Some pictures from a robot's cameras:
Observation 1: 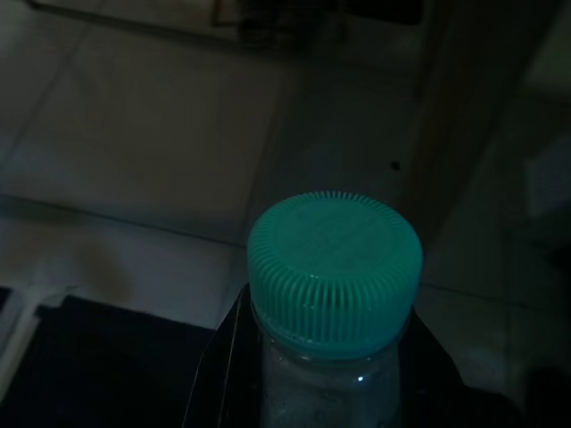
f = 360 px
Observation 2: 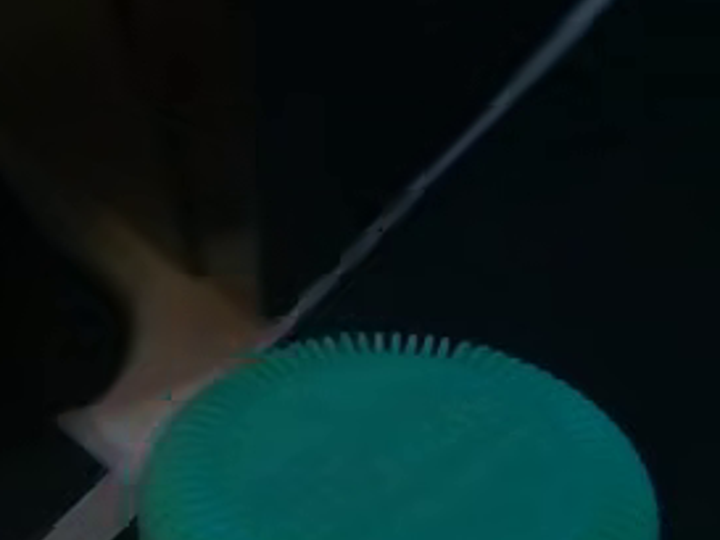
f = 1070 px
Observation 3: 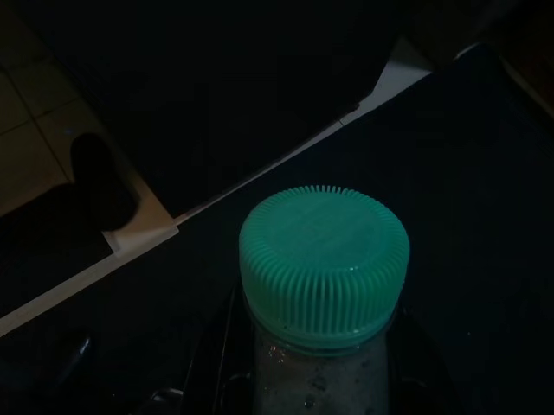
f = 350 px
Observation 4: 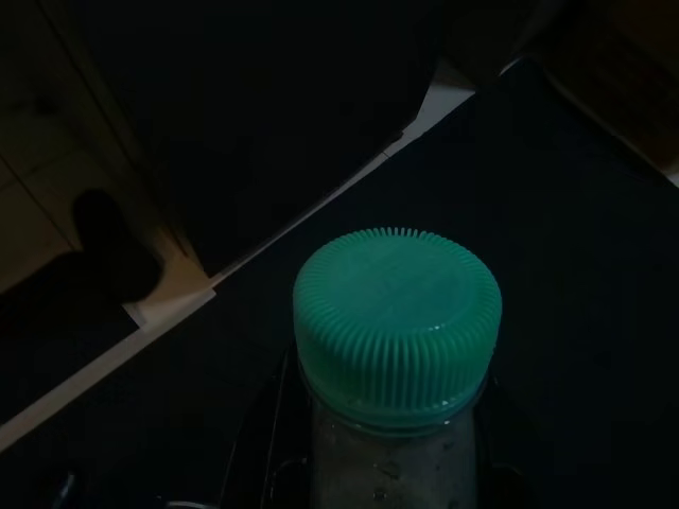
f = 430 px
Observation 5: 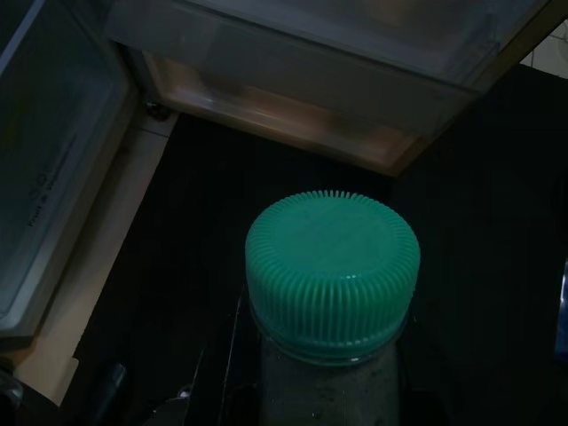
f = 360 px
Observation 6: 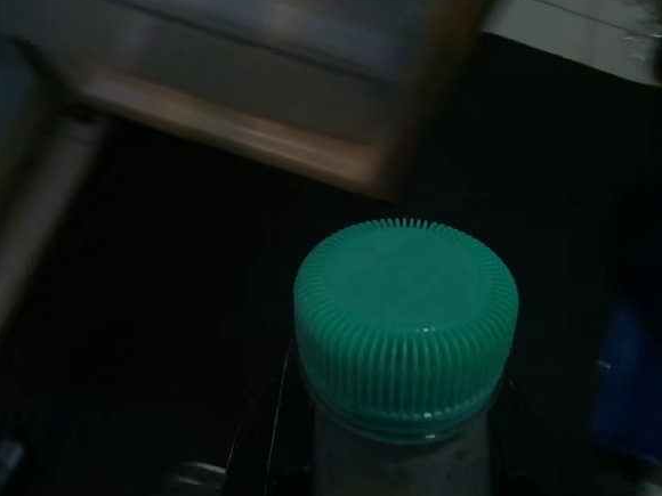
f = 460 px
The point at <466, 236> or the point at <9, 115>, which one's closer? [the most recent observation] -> point at <466, 236>
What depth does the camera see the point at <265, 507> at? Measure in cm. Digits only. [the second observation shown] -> 6.8
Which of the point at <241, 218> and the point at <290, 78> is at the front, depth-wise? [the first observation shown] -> point at <241, 218>
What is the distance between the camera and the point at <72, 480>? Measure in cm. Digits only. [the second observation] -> 52.9
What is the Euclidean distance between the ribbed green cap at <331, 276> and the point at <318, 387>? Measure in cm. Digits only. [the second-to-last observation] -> 2.3
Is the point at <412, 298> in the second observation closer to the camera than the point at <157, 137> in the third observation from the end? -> no
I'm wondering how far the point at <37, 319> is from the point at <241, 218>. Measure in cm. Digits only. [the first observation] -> 33.7
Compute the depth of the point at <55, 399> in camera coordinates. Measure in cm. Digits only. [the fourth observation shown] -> 51.7
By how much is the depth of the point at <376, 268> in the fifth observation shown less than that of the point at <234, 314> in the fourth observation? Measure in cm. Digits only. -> 51.4
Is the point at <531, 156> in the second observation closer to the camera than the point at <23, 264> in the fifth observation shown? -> no
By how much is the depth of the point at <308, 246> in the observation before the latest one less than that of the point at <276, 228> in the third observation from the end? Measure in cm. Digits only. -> 53.7
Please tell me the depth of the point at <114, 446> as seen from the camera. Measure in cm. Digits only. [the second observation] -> 53.6
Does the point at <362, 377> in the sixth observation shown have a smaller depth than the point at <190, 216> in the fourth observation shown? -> yes
